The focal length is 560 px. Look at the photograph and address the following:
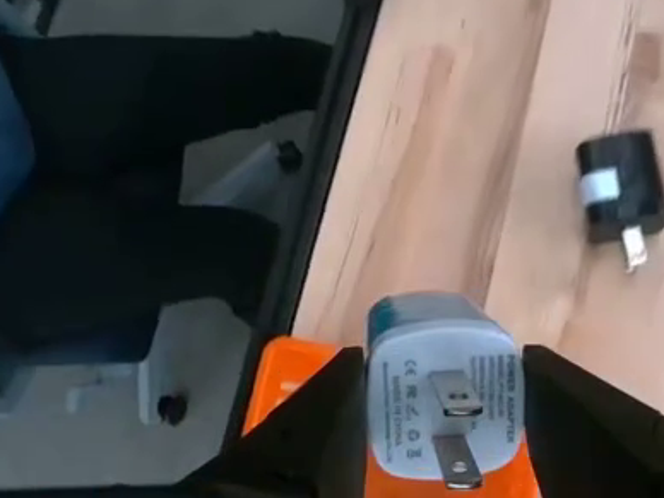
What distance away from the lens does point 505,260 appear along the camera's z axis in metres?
0.260

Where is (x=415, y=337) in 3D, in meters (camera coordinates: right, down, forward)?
(0.016, 0.017, 0.105)

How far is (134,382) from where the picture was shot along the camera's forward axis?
129.4 cm

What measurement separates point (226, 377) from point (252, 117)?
1.989 ft

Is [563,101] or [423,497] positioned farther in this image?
[563,101]

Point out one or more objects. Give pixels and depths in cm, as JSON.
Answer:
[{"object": "teal-and-white adapter", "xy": [438, 384], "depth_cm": 10.3}]

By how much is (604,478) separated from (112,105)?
0.762 m

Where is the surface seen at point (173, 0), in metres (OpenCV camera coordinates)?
(-0.438, -0.701, 1.666)

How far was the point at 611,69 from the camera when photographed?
0.264 m

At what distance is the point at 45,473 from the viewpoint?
132.8cm

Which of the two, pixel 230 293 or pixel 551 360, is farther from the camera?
pixel 230 293

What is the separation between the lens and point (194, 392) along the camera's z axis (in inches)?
48.59

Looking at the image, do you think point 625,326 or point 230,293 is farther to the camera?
point 230,293

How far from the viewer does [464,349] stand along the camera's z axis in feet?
0.341

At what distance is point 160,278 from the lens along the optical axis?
0.715 m

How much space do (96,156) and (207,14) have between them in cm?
99.7

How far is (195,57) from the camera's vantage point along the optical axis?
78.9 centimetres

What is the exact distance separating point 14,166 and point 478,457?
2.279 ft
